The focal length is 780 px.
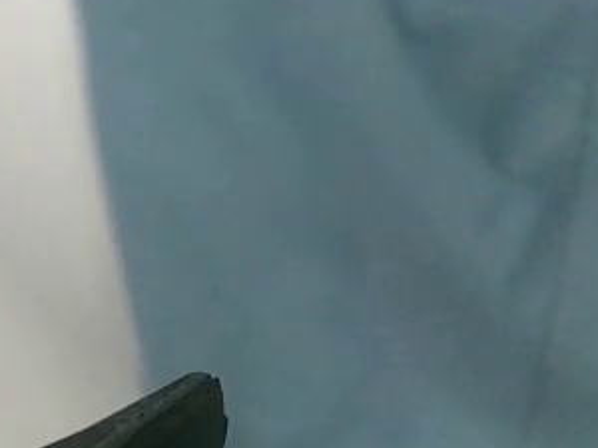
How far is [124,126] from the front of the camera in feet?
0.738

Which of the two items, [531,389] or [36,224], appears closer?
[531,389]

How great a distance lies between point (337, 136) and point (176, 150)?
4.4 centimetres

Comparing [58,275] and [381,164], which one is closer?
[381,164]

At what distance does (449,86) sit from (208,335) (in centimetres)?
9.6

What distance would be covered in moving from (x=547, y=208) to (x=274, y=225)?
0.074m

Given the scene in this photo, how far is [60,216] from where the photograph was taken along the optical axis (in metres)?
0.286

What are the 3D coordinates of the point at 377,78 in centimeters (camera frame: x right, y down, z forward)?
(2.2, -3.9, 21.5)

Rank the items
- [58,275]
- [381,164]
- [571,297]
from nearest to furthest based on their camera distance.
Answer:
[571,297] < [381,164] < [58,275]

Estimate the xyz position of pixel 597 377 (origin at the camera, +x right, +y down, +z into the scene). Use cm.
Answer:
(7.4, 3.8, 18.4)

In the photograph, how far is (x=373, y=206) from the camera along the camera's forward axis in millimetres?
208

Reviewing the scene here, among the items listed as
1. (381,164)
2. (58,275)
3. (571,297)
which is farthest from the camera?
(58,275)

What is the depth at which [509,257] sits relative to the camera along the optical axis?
192mm

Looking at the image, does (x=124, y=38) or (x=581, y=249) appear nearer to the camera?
(x=581, y=249)

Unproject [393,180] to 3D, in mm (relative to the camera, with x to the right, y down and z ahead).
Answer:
(25, -12, 207)

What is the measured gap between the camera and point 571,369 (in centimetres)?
18.6

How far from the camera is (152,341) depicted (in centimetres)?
23.3

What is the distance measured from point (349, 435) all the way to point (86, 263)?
12.0 cm

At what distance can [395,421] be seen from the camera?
206mm

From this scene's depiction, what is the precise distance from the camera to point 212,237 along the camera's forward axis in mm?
222

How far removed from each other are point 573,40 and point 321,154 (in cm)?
7.2

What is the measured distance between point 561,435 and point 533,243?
1.97 inches

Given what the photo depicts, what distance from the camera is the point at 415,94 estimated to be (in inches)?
8.32
